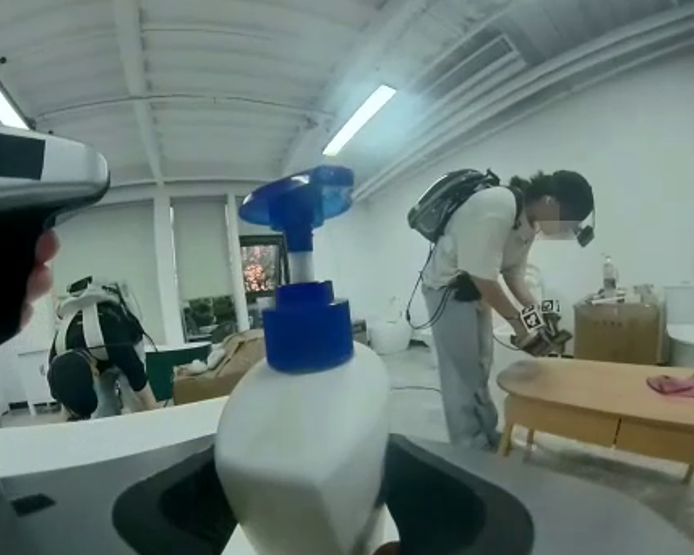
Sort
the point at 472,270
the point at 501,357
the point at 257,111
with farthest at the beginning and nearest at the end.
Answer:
the point at 257,111 → the point at 501,357 → the point at 472,270

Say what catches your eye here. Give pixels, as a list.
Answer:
- bottle [295,430]

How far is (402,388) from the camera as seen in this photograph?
1968mm

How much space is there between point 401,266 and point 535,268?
2.021m

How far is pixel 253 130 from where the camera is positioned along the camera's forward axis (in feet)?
8.200

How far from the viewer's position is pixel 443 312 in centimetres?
101.9

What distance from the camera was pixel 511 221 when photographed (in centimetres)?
80.4

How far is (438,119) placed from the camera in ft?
7.790

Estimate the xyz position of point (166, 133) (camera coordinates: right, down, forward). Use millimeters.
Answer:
(-1844, -1591, 2066)

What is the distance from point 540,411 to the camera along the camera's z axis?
0.605m

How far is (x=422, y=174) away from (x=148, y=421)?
3690mm

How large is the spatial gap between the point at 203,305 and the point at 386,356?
2562mm

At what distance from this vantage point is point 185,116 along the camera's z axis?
194.8cm

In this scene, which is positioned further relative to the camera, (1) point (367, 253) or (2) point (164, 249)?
(1) point (367, 253)

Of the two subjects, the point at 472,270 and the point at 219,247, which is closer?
the point at 472,270

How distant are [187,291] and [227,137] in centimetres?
198.7

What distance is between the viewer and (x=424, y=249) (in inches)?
133.97

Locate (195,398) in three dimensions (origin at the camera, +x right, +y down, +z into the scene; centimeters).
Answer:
(-92.3, 71.9, 121.4)
